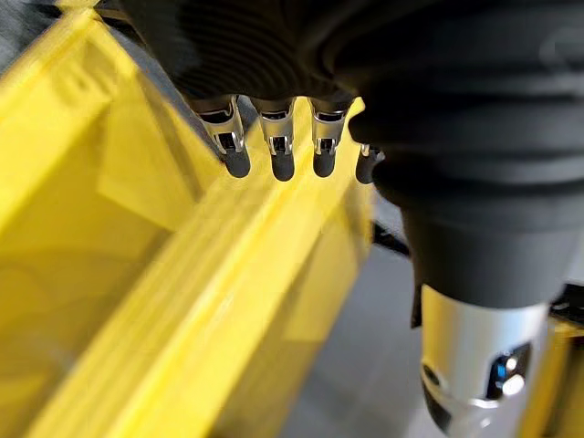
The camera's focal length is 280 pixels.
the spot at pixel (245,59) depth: 7.4 centimetres.
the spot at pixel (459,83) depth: 4.5 centimetres.
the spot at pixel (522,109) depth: 4.3 centimetres.
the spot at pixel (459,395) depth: 7.2 centimetres.
